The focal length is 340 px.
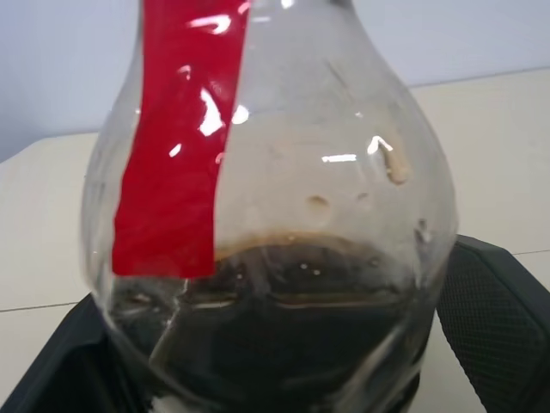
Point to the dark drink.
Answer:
(284, 318)

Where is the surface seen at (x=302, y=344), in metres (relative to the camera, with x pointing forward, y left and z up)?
(0.061, -0.005, -0.024)

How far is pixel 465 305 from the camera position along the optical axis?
7.5 centimetres

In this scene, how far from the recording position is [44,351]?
0.065m

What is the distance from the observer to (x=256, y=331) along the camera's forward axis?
0.063m

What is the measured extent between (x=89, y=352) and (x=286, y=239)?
7.0cm

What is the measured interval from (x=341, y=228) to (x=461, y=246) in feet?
0.233

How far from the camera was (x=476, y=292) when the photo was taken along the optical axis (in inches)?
2.81

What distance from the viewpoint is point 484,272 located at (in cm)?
6.9

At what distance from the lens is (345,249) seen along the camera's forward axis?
4.63 inches

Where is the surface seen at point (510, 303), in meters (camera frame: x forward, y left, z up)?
(0.063, -0.044, -0.018)

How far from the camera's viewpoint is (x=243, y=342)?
0.061m

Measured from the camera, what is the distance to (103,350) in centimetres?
6.8
